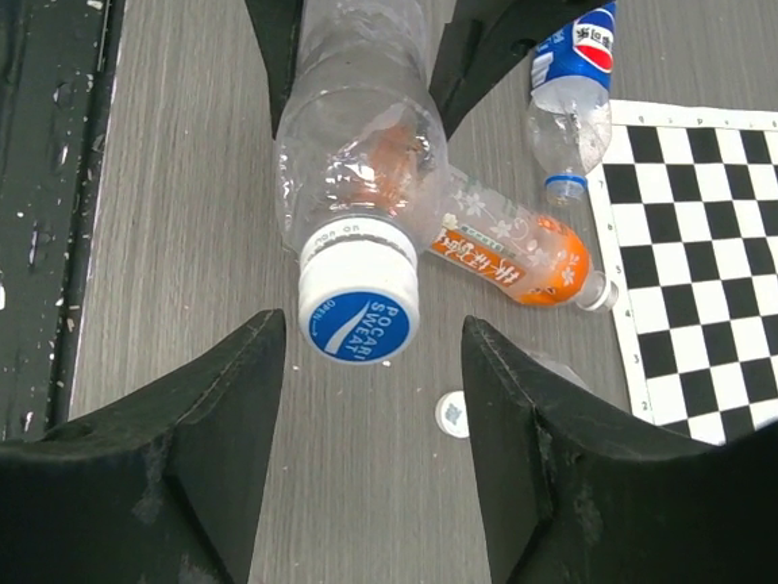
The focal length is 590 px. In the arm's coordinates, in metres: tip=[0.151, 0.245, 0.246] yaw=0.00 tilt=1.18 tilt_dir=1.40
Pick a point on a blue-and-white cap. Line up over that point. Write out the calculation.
Blue-and-white cap: at (357, 308)
Spot straight below the gripper: (369, 327)
Offset right in the picture ≈ -0.007 m
Offset up in the picture ≈ 0.002 m
Picture right, in the arm's axes = (cos(yaw), sin(yaw)) = (cos(0.00), sin(0.00)) = (1.000, 0.000)
Picture up, in the arm's axes = (-sin(yaw), cos(yaw)) = (0.000, 1.000)
Move = offset right × picture right + offset up × picture up = -0.007 × (1.000, 0.000) + 0.002 × (0.000, 1.000) = (-0.007, 0.002) m
Goal = tip + move = (0.151, 0.245) + (-0.007, 0.002) = (0.144, 0.247) m
Length of the move = √((-0.007)² + 0.002²) = 0.007 m
Lined up already (within 0.02 m)? 0.007 < 0.02, so yes
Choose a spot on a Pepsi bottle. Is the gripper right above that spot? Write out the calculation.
Pepsi bottle: at (569, 84)
Spot straight below the gripper: (369, 327)
Offset right in the picture ≈ 0.226 m
Offset up in the picture ≈ 0.222 m
Picture right, in the arm's axes = (cos(yaw), sin(yaw)) = (cos(0.00), sin(0.00)) = (1.000, 0.000)
Picture up, in the arm's axes = (-sin(yaw), cos(yaw)) = (0.000, 1.000)
Move = offset right × picture right + offset up × picture up = 0.226 × (1.000, 0.000) + 0.222 × (0.000, 1.000) = (0.226, 0.222) m
Goal = tip + move = (0.151, 0.245) + (0.226, 0.222) = (0.377, 0.467) m
Length of the move = √(0.226² + 0.222²) = 0.317 m
Lined up (within 0.02 m)? 0.317 ≥ 0.02, so no
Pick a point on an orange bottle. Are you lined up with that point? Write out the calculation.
Orange bottle: at (508, 253)
Spot straight below the gripper: (369, 327)
Offset right in the picture ≈ 0.162 m
Offset up in the picture ≈ 0.082 m
Picture right, in the arm's axes = (cos(yaw), sin(yaw)) = (cos(0.00), sin(0.00)) = (1.000, 0.000)
Picture up, in the arm's axes = (-sin(yaw), cos(yaw)) = (0.000, 1.000)
Move = offset right × picture right + offset up × picture up = 0.162 × (1.000, 0.000) + 0.082 × (0.000, 1.000) = (0.162, 0.082) m
Goal = tip + move = (0.151, 0.245) + (0.162, 0.082) = (0.313, 0.327) m
Length of the move = √(0.162² + 0.082²) = 0.182 m
Lined up (within 0.02 m)? 0.182 ≥ 0.02, so no
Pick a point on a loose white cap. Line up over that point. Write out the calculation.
Loose white cap: at (451, 412)
Spot straight below the gripper: (369, 327)
Offset right in the picture ≈ 0.147 m
Offset up in the picture ≈ -0.019 m
Picture right, in the arm's axes = (cos(yaw), sin(yaw)) = (cos(0.00), sin(0.00)) = (1.000, 0.000)
Picture up, in the arm's axes = (-sin(yaw), cos(yaw)) = (0.000, 1.000)
Move = offset right × picture right + offset up × picture up = 0.147 × (1.000, 0.000) + (-0.019) × (0.000, 1.000) = (0.147, -0.019) m
Goal = tip + move = (0.151, 0.245) + (0.147, -0.019) = (0.298, 0.226) m
Length of the move = √(0.147² + (-0.019)²) = 0.148 m
Lined up already (within 0.02 m)? 0.148 ≥ 0.02, so no
